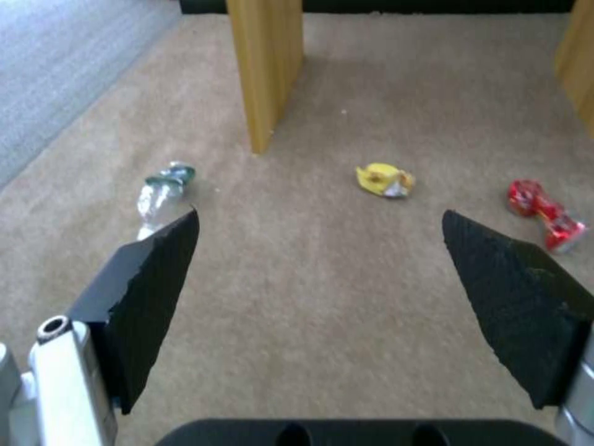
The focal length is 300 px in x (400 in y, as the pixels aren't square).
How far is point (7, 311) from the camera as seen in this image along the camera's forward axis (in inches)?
19.49

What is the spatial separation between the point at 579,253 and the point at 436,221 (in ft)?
0.673

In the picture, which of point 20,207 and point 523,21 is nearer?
point 20,207

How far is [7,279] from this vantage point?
533mm

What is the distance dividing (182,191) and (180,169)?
0.036m

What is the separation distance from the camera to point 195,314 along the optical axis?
1.498ft

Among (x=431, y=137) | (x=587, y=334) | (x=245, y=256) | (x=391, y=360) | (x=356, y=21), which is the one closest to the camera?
(x=587, y=334)

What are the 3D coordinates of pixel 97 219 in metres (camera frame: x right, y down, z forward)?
(-0.407, -0.005, 0.596)

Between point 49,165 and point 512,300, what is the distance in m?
0.928

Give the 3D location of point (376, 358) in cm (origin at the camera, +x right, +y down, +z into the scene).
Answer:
(10.6, 13.6, 39.5)

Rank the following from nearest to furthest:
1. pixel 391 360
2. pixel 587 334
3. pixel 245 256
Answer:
pixel 587 334 → pixel 391 360 → pixel 245 256

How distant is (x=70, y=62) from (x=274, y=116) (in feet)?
2.944

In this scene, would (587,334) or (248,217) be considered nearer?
(587,334)

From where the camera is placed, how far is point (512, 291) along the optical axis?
0.084 meters

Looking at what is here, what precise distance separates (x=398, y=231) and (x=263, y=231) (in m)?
0.236

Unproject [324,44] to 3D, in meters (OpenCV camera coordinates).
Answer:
(0.085, -0.420, 0.929)

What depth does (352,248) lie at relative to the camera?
1.623 feet

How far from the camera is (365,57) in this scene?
85.6cm

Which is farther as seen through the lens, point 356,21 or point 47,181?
point 356,21

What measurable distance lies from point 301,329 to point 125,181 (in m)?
0.486

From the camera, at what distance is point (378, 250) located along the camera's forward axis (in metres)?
0.488

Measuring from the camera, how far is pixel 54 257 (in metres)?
0.552

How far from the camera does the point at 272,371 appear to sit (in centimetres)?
39.9
